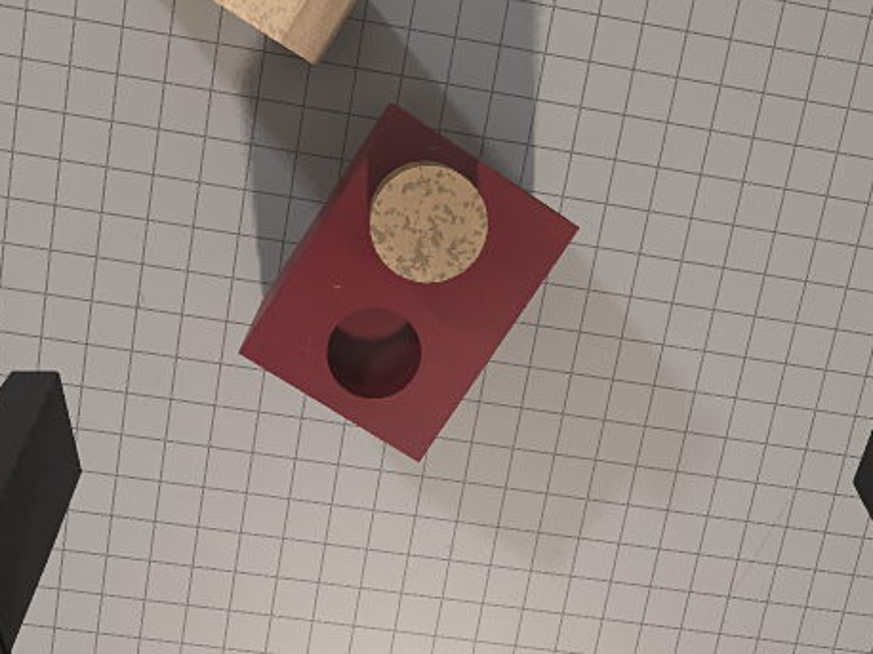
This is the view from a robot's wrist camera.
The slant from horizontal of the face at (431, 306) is 0°.
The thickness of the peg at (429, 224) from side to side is 0.030 m.
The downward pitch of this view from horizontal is 76°.
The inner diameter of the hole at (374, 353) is 0.027 m.
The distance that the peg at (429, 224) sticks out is 0.018 m.
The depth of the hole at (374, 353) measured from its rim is 0.014 m.
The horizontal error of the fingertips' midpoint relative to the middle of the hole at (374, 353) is 0.030 m.
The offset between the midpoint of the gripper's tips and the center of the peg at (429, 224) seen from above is 0.011 m.
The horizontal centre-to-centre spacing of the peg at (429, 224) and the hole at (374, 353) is 0.041 m.
